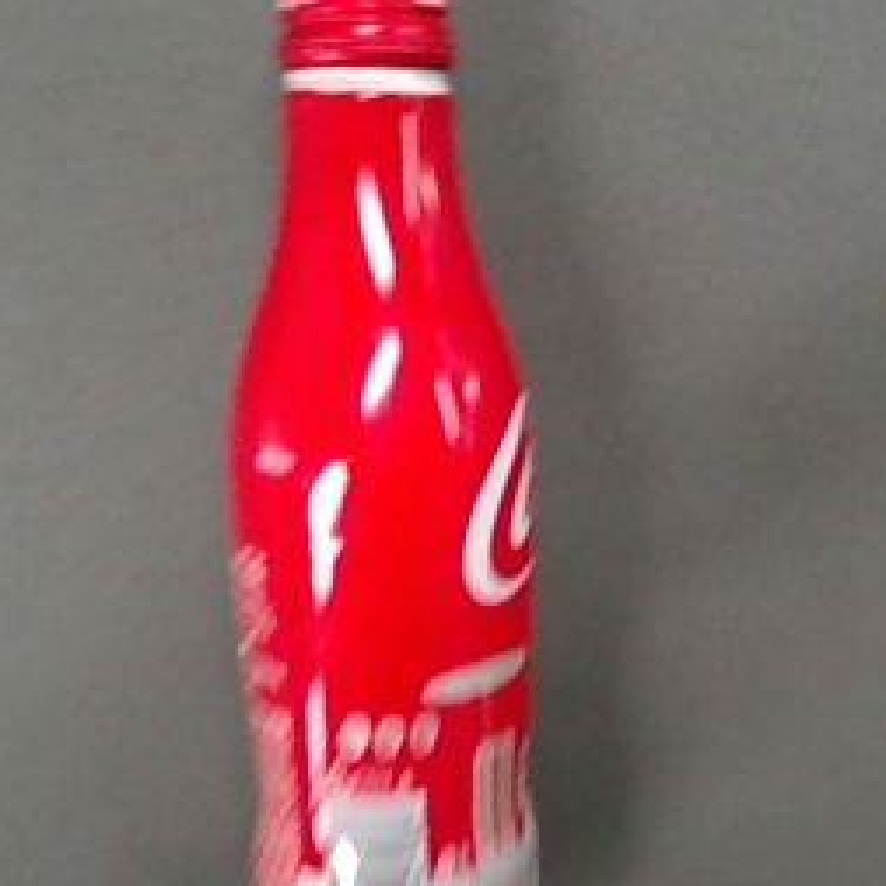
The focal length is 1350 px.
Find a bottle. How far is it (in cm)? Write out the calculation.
Pixel: (383, 457)
Endpoints: (233, 518), (527, 510)
Size in pixels = √((527 − 233)² + (518 − 510)²) = 294 px
Physical size ≈ 4.5 cm
Depth = focal length × physical size / size in pixels = 1350 × 4.5 / 294 = 20.7 cm
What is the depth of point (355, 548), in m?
0.20
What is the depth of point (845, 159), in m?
0.25
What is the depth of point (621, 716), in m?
0.27
